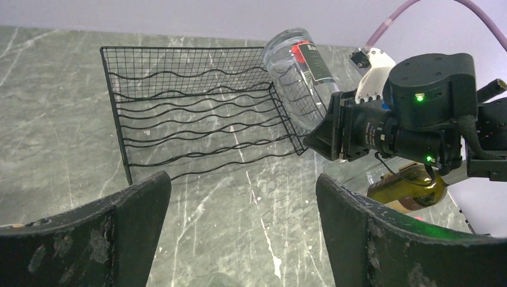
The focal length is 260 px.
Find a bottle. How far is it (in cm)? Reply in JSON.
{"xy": [296, 67], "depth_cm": 42.1}
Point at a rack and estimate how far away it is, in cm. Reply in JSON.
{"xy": [198, 106], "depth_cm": 58.0}
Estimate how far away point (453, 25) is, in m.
0.734
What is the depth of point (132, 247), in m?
0.100
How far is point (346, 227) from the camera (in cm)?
10.2
